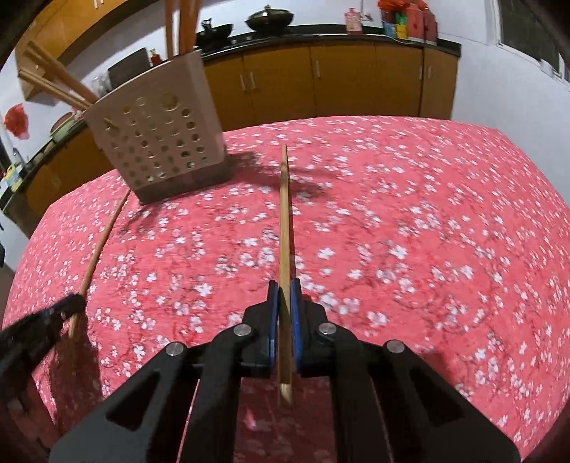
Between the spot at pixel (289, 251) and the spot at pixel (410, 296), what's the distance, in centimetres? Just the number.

8.9

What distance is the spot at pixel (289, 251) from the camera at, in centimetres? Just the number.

14.9

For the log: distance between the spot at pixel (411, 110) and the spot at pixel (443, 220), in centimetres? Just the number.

156.4

